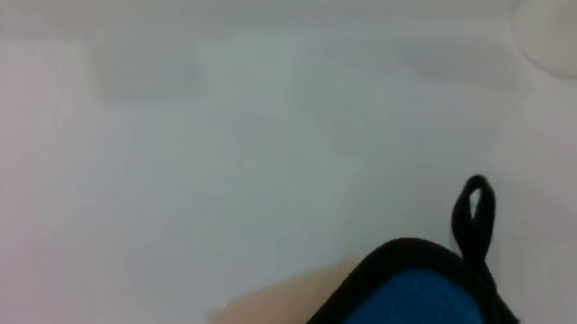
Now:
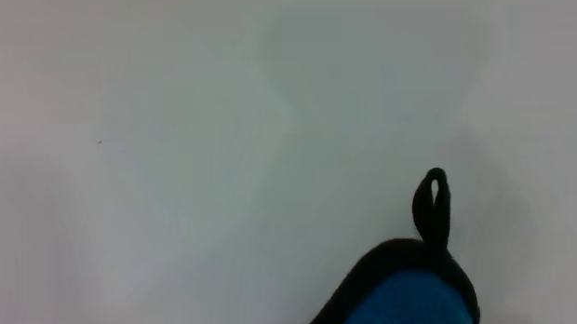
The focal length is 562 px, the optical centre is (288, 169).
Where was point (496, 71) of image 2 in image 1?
out of view
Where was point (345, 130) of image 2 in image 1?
out of view
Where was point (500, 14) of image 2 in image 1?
out of view
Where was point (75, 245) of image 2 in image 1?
out of view
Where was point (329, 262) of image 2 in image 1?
out of view
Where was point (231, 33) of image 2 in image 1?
out of view
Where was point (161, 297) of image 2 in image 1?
out of view
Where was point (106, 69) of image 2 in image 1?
out of view
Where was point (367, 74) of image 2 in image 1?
out of view
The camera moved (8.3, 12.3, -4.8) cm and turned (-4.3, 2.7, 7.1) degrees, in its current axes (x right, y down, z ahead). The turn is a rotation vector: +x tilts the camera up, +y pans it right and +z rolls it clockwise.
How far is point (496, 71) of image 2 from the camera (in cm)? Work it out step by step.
Match in image 1: out of view, so can't triangulate
Depth ~ 24.7 cm
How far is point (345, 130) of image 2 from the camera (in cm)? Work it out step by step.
Match in image 1: out of view, so can't triangulate
Depth ~ 23.8 cm
